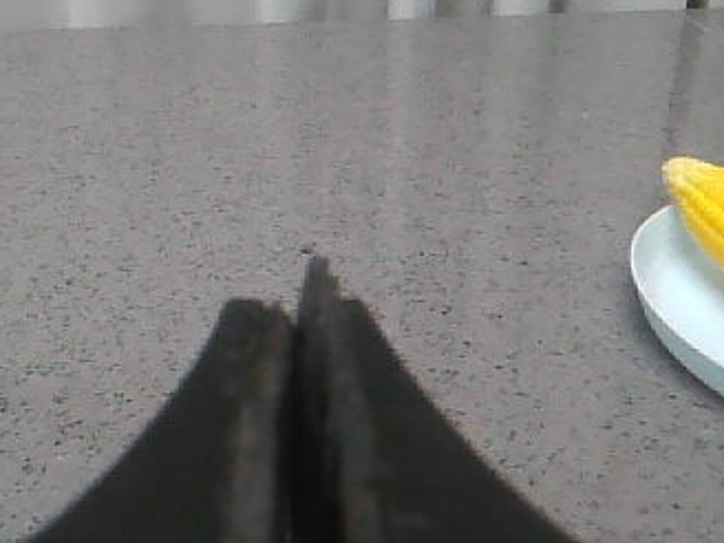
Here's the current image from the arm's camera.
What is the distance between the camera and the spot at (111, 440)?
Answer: 37.7 cm
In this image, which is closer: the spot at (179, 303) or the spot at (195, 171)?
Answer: The spot at (179, 303)
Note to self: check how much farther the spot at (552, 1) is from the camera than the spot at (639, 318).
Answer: 39.3 cm
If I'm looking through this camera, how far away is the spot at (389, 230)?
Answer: 51.4 cm
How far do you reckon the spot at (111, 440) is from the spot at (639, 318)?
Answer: 21.8 cm
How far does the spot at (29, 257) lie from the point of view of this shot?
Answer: 48.0 cm
